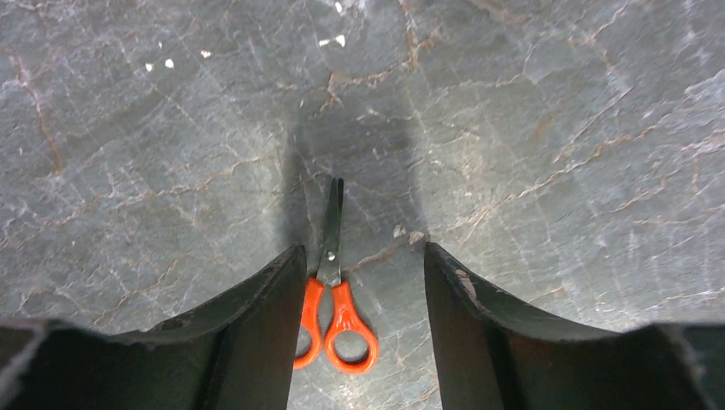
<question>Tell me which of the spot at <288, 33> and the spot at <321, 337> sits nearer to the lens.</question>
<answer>the spot at <288, 33></answer>
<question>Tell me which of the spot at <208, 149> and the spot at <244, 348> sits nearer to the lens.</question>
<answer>the spot at <244, 348></answer>
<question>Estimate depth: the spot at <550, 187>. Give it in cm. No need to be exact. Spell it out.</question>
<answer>fourteen centimetres</answer>
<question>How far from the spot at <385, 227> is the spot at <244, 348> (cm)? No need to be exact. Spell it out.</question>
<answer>eight centimetres</answer>
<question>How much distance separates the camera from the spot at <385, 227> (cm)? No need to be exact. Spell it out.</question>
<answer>fifteen centimetres</answer>
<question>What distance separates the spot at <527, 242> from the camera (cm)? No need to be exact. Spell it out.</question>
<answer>fifteen centimetres</answer>
